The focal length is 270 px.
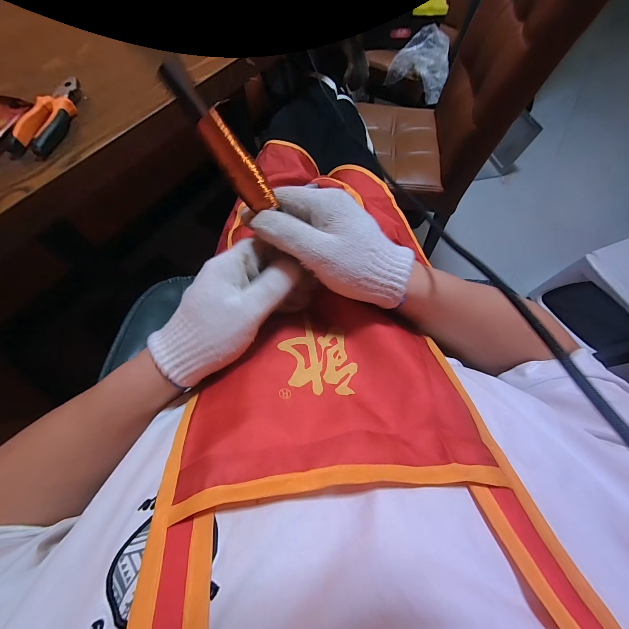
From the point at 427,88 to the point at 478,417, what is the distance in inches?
48.12

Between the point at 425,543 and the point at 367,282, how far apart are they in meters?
0.161

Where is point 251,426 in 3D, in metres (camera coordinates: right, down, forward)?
(-0.043, 0.076, 0.180)

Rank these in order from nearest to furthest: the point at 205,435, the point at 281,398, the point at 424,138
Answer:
the point at 205,435 → the point at 281,398 → the point at 424,138

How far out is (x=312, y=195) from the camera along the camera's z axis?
21.3 centimetres

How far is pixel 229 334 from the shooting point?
207mm

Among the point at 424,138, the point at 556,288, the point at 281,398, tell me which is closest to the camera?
the point at 281,398

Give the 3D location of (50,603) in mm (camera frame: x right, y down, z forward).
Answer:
(-130, 143, 132)

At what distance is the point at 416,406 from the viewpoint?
0.196m

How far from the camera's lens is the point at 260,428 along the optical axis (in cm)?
17.9

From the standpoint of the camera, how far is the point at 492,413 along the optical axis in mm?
201

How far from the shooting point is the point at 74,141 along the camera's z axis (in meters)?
0.356

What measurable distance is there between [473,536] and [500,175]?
1.655 meters

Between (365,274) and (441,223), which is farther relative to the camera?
(441,223)

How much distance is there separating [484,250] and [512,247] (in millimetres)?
143

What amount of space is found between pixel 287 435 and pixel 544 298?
1183mm

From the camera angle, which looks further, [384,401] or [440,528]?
[384,401]

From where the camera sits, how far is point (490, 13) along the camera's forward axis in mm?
614

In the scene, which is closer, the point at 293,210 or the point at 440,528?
the point at 440,528

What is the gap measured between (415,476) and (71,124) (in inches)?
22.11

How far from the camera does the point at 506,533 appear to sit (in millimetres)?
137

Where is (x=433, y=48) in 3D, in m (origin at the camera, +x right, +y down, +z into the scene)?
(0.413, -0.920, 0.924)

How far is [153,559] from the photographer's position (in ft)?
0.418
